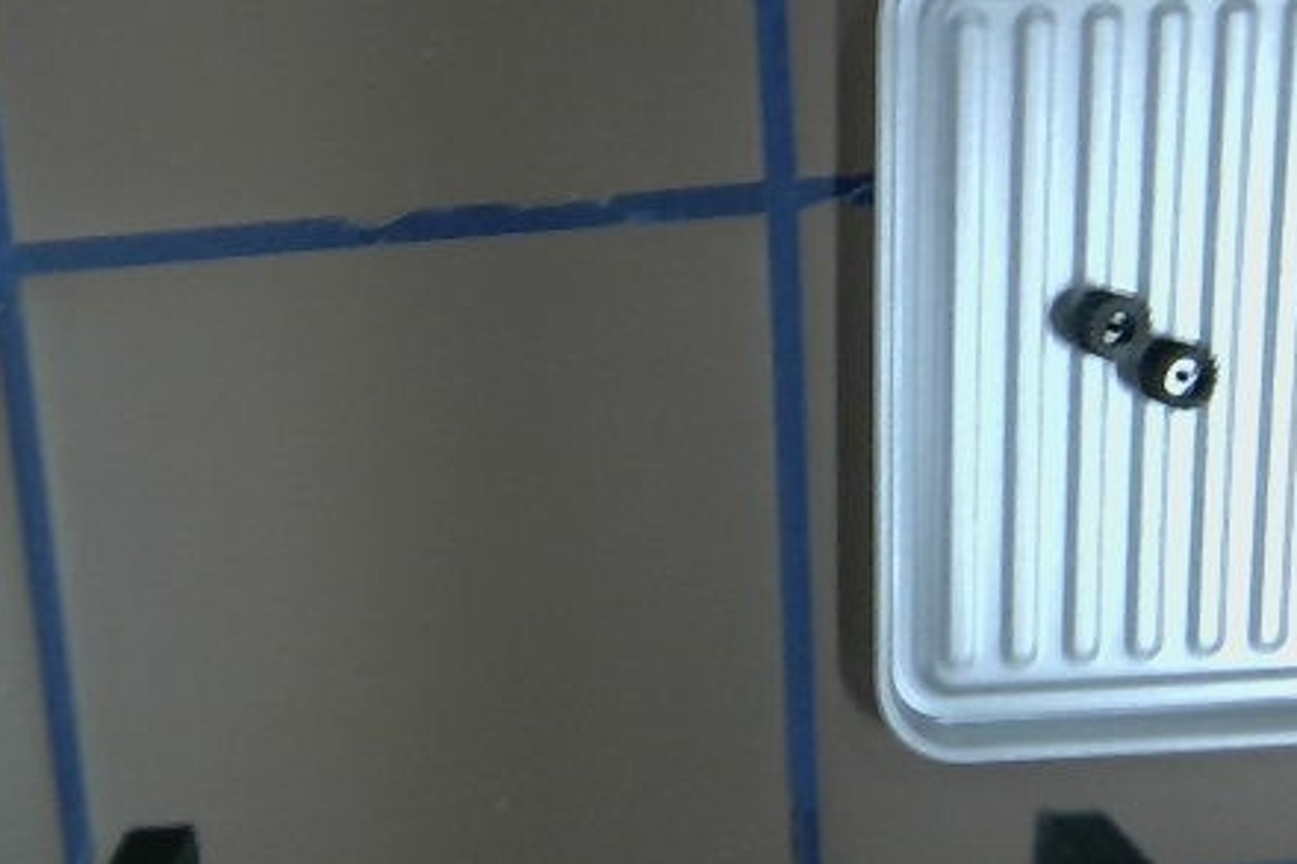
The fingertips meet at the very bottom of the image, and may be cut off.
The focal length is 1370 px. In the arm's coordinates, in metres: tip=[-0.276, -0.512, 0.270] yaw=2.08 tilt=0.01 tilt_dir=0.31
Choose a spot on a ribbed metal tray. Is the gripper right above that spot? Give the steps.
Ribbed metal tray: at (1180, 104)
Where the gripper would land: (548, 434)
Gap right in the picture ≈ 0.192 m
Gap up in the picture ≈ 0.096 m
Picture right, in the arm's axes = (cos(yaw), sin(yaw)) = (cos(2.08), sin(2.08)) = (-0.487, 0.873)
Picture up, in the arm's axes = (-sin(yaw), cos(yaw)) = (-0.873, -0.487)
Move = gap right × picture right + gap up × picture up = 0.192 × (-0.487, 0.873) + 0.096 × (-0.873, -0.487) = (-0.177, 0.121) m
New position = tip + move = (-0.276, -0.512) + (-0.177, 0.121) = (-0.453, -0.391) m
Length of the move = √((-0.177)² + 0.121²) = 0.214 m
Lined up (within 0.02 m)? 0.214 ≥ 0.02, so no
